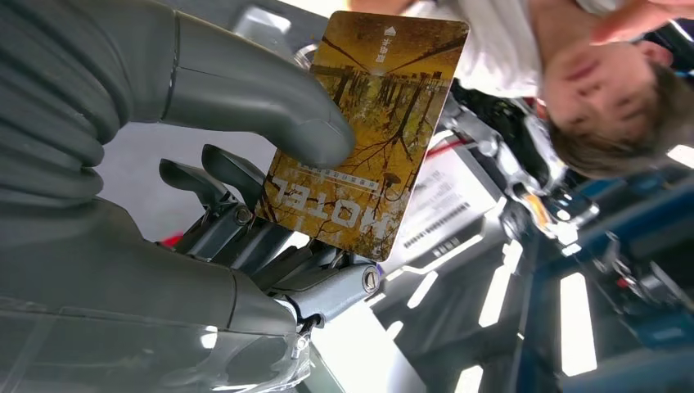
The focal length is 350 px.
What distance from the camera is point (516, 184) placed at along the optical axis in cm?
167.0

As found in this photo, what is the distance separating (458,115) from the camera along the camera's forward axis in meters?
1.769
